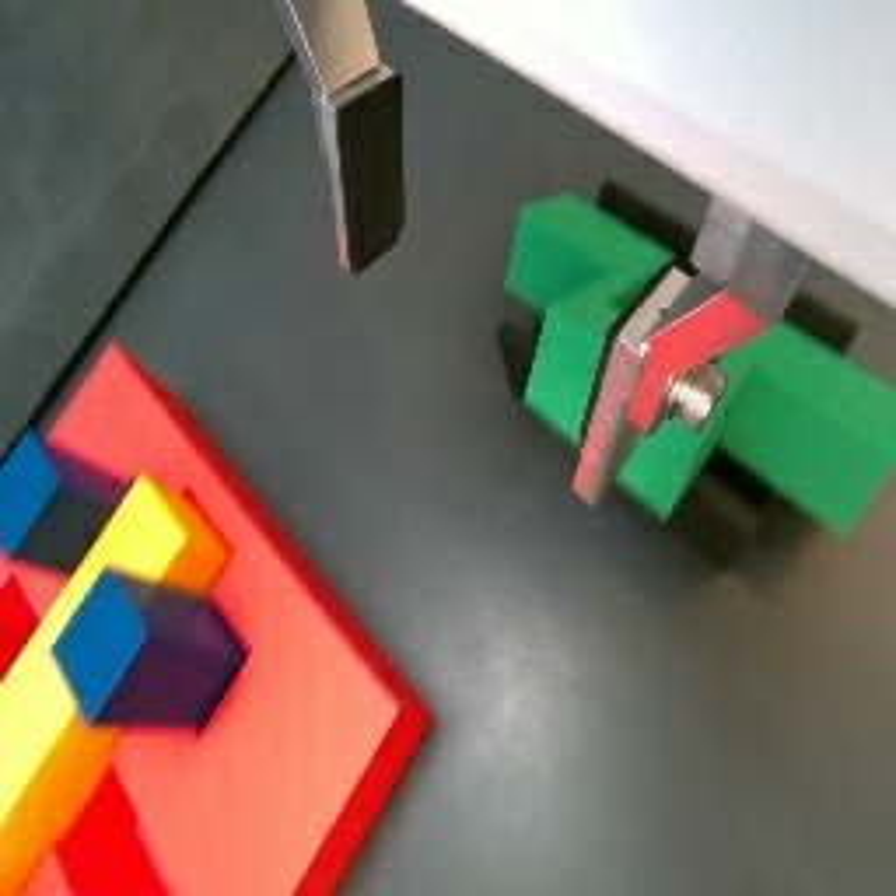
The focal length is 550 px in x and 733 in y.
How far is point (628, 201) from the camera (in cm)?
26.3
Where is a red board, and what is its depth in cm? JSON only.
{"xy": [316, 733], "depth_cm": 21.5}
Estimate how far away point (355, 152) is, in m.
0.152
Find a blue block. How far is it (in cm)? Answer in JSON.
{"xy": [134, 656], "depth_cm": 18.3}
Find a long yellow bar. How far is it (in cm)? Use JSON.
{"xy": [50, 764], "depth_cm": 21.8}
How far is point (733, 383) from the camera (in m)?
0.189
